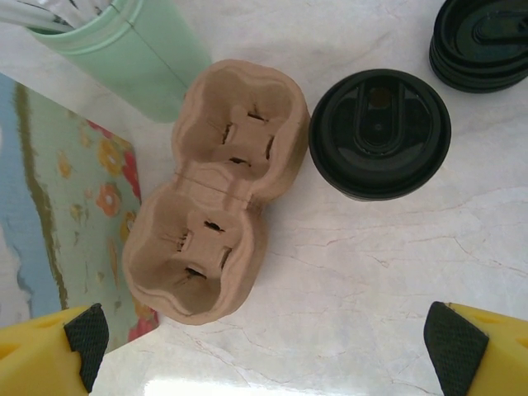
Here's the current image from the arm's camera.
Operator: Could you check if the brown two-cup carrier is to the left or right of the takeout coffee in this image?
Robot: left
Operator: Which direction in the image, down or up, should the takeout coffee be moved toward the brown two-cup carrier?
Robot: down
